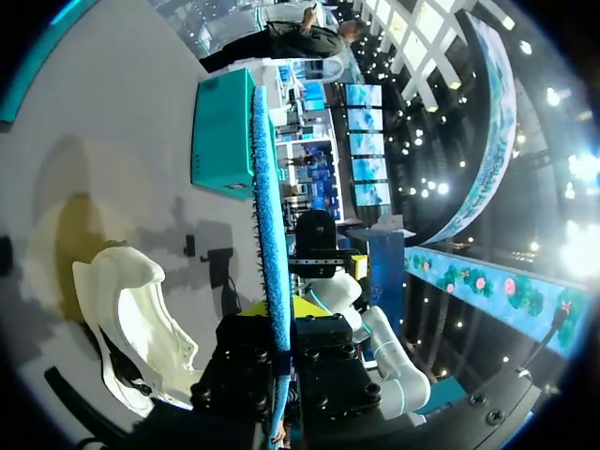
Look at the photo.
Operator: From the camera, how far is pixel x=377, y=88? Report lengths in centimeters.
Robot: 551.9
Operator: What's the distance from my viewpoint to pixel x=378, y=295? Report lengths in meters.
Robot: 2.342
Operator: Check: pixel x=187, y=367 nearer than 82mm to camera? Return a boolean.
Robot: False
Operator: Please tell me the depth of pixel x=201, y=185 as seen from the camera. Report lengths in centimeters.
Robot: 42.6
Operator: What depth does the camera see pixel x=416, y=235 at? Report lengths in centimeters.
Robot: 537.4
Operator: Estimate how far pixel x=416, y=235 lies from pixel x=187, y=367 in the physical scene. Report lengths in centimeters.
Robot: 656.3
